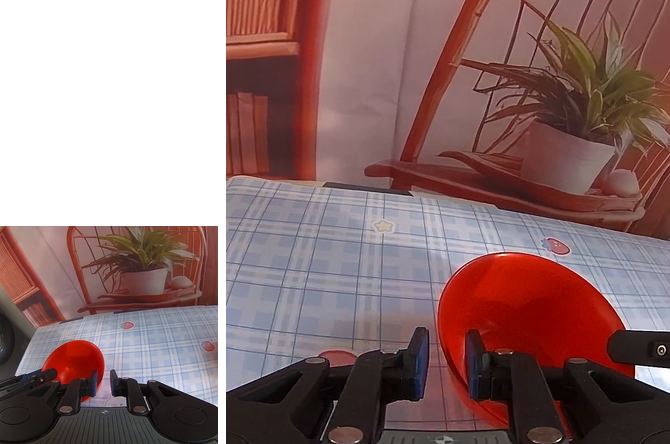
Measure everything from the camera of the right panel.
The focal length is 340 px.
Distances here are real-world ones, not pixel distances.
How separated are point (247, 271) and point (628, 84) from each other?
1.434 feet

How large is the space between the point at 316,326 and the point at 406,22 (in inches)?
11.07

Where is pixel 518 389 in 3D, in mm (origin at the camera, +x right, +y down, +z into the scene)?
(17, 41, 75)

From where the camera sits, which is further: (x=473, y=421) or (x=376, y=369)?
(x=473, y=421)

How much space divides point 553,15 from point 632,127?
7.45 inches

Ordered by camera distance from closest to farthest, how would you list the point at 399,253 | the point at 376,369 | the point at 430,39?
the point at 376,369, the point at 399,253, the point at 430,39

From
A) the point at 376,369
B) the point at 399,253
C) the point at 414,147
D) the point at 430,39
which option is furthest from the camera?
the point at 414,147

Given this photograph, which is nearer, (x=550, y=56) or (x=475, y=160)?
(x=550, y=56)

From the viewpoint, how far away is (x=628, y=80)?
349 mm

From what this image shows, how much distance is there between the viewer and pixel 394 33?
29.7cm

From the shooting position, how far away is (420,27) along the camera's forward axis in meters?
0.30

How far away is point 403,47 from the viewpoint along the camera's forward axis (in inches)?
12.15

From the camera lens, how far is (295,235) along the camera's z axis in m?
0.24

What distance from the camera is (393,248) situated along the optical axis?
0.824 feet

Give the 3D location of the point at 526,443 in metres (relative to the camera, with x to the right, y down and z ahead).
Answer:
(0.015, 0.042, 0.054)

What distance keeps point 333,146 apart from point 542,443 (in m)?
0.37

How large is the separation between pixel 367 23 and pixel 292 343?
0.938 ft

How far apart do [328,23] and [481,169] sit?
24.6 centimetres

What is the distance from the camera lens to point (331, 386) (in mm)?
80

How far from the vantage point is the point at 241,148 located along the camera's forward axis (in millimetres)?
334

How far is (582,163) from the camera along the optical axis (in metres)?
0.42

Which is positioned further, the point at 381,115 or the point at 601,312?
the point at 381,115

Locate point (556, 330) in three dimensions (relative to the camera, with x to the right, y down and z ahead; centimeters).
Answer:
(6.7, 6.6, 19.4)
